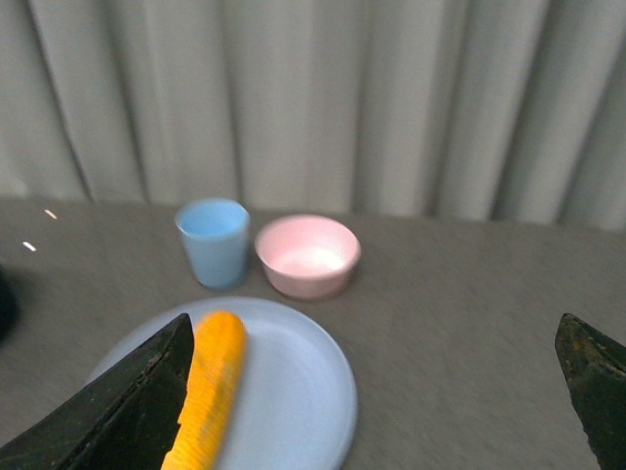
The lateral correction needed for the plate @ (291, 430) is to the left.
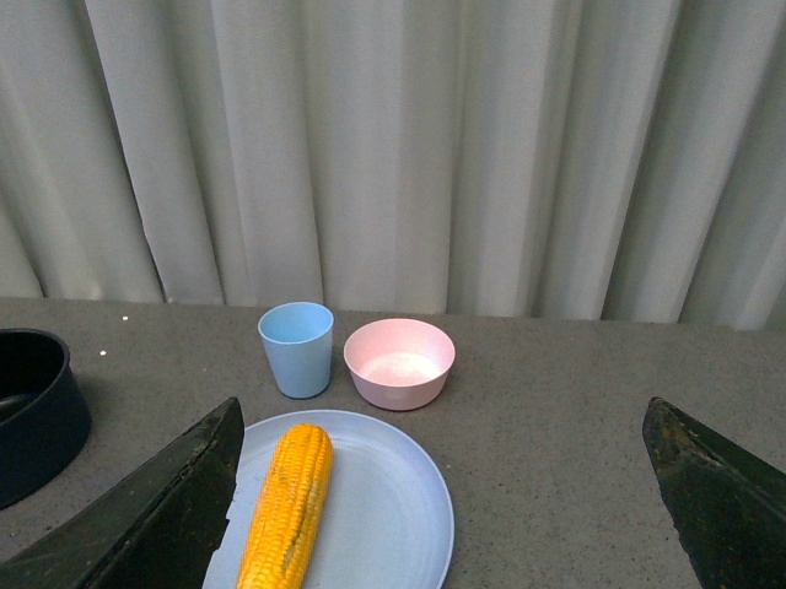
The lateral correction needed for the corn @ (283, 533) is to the left.
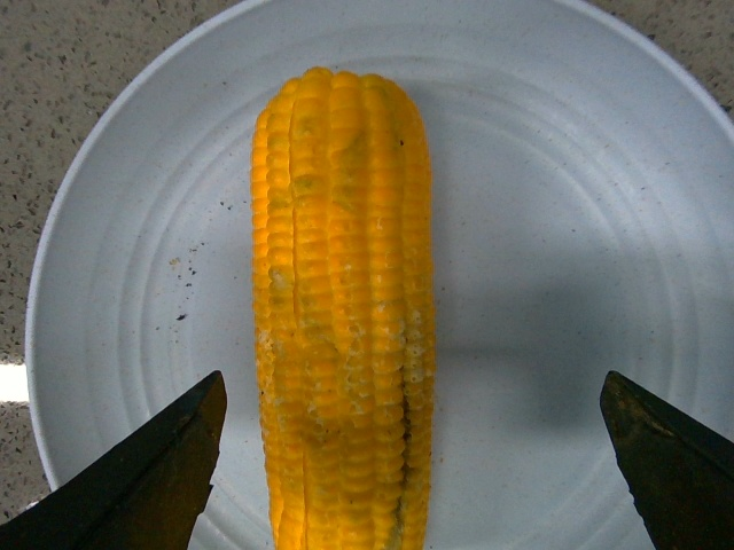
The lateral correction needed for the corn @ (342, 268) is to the left.
